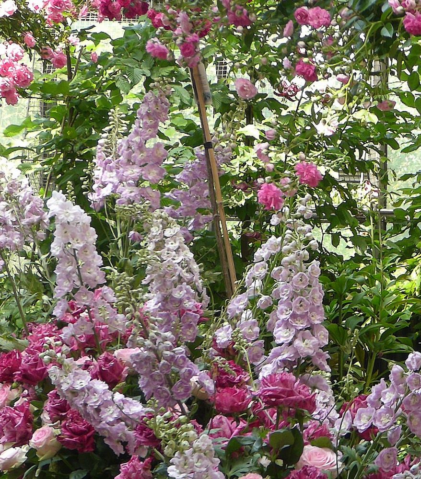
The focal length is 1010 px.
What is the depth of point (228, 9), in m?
2.825
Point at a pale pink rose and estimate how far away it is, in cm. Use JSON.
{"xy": [318, 459], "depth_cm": 188.7}
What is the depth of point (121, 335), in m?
2.360
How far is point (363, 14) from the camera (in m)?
2.681
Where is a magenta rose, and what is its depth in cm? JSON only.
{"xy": [286, 392], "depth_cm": 189.7}
